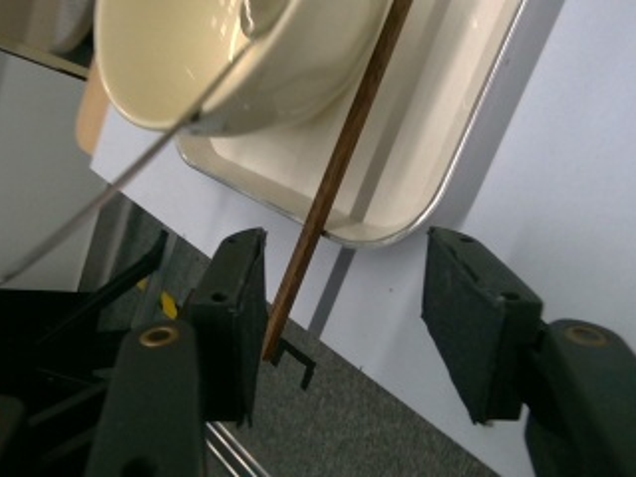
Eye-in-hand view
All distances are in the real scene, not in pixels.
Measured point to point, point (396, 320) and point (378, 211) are 4.1 centimetres apart.
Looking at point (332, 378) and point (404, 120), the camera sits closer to point (404, 120).
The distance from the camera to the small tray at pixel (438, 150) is 15.3 centimetres.
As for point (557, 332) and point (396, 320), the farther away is point (396, 320).
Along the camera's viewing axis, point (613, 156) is 12.5 centimetres out.
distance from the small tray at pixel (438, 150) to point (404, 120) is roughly 1.8 centimetres
